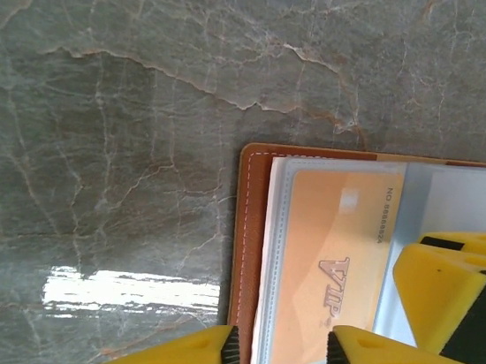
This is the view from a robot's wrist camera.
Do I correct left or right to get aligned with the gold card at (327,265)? right
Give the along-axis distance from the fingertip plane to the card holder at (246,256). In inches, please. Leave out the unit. 1.5
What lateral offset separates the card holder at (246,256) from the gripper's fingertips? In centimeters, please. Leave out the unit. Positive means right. -1.4
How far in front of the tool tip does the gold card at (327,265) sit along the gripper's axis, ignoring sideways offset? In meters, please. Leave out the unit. 0.049
